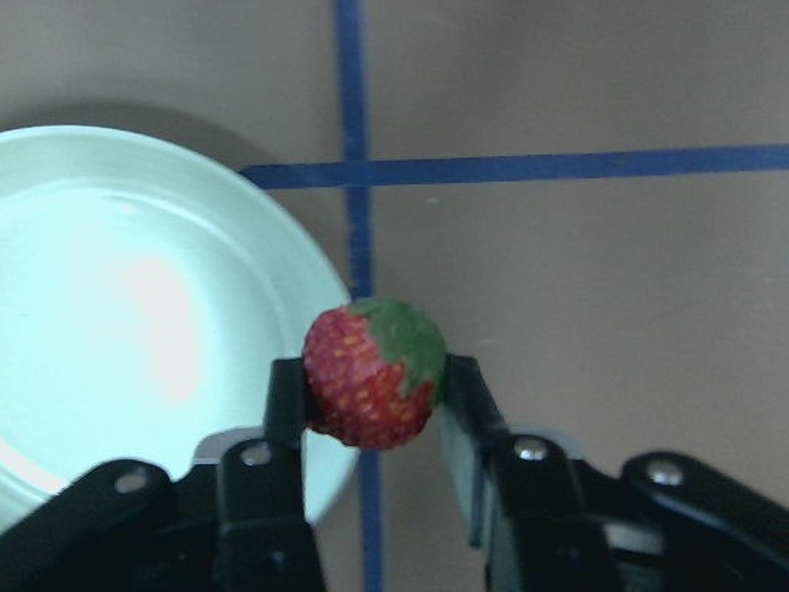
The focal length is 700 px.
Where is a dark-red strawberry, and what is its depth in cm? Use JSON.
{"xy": [375, 353], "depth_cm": 14.6}
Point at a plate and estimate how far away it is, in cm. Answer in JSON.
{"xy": [70, 298], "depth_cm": 27.1}
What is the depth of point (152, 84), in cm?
25.1
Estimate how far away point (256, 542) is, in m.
0.08
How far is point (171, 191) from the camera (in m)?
0.25
